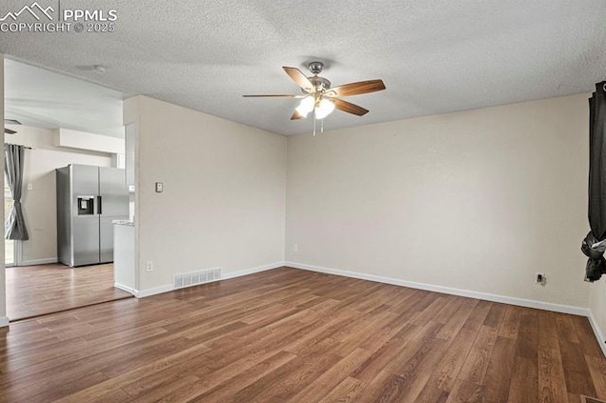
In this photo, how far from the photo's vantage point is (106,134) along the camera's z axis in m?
6.47

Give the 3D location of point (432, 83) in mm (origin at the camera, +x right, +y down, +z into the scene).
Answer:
(1406, -1287, 3295)

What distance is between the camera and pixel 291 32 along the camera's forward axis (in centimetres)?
235

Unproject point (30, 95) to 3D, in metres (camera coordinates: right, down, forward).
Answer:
(-3.70, -1.43, 4.10)

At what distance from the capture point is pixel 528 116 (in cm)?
379

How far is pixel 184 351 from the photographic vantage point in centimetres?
250

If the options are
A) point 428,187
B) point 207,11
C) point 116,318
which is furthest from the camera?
point 428,187

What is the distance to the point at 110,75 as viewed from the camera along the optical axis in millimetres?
3244

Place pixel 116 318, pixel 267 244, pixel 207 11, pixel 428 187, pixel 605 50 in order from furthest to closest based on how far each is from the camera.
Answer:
pixel 267 244 > pixel 428 187 > pixel 116 318 > pixel 605 50 > pixel 207 11

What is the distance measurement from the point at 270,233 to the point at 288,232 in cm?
45

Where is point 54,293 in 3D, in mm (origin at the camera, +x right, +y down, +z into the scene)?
(-3280, 1222, 3990)

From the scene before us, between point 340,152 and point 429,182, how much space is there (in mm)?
1612

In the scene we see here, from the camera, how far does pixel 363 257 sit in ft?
16.7

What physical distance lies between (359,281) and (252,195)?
93.2 inches

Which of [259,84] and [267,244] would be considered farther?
[267,244]

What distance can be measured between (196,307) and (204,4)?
10.0 ft

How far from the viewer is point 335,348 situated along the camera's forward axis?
8.55ft

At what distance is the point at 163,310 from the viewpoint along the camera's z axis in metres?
3.45

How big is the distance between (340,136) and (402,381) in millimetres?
4057

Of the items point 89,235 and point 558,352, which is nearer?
point 558,352

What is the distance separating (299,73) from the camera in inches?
98.2

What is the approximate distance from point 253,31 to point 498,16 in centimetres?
175

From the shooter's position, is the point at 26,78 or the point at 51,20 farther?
the point at 26,78
